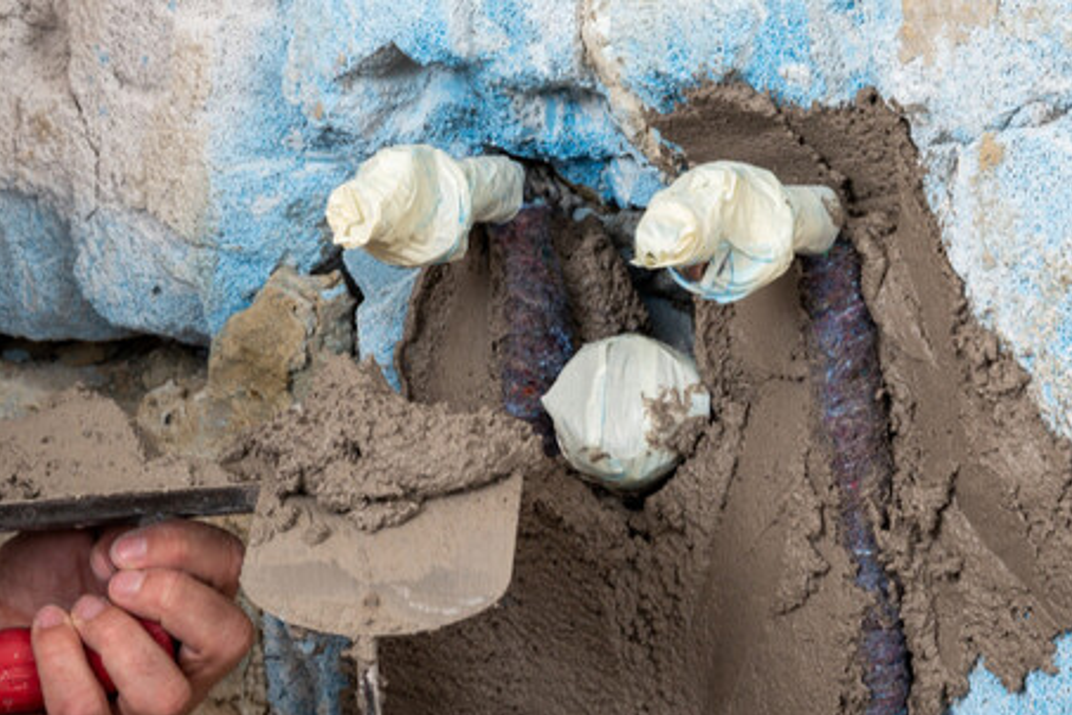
In camera coordinates, the pointed trowel near column 382, row 576 has a depth of 91 cm.
